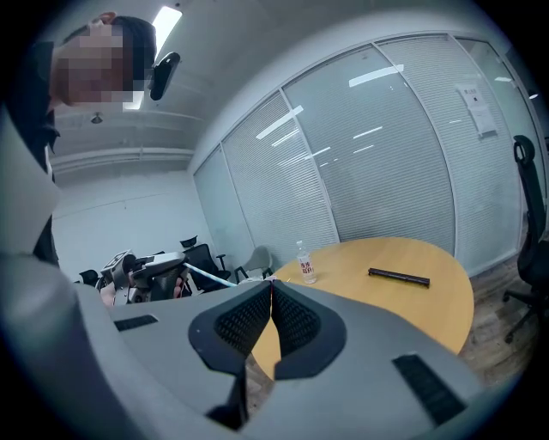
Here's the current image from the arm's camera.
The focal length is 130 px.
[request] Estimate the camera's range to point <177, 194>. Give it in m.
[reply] 2.19
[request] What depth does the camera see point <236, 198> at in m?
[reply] 1.76
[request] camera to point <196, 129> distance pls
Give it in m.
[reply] 1.93
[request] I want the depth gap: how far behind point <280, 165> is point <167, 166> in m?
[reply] 0.85
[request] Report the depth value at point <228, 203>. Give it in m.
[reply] 1.87
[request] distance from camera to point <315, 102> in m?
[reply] 0.93
